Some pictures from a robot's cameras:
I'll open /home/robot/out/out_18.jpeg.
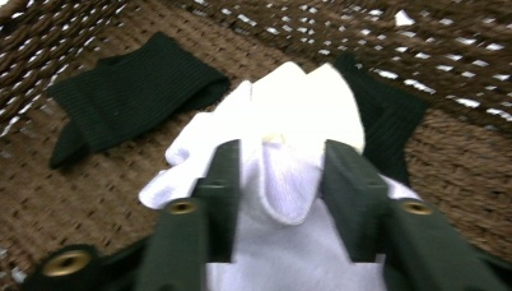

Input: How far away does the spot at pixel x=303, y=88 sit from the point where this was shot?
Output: The spot at pixel x=303, y=88 sits about 17.1 cm away.
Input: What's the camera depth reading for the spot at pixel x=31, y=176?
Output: Depth: 21.4 cm.
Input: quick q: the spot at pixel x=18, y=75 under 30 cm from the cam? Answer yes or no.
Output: Yes
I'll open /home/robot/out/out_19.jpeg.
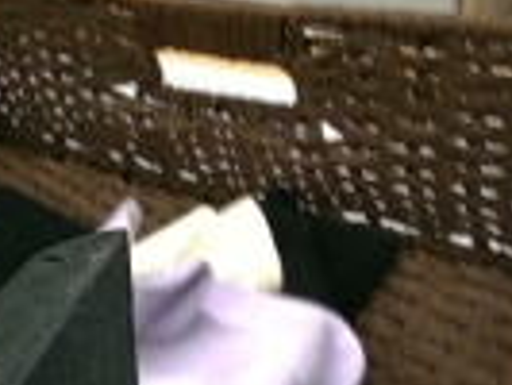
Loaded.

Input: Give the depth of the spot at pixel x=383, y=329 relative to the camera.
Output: Around 34.6 cm.
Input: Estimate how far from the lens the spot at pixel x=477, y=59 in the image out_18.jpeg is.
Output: The depth is 14.9 cm.
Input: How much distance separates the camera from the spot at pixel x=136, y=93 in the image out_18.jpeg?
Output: Around 21.0 cm.
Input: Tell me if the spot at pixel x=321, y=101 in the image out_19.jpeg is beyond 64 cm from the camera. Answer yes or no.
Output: No
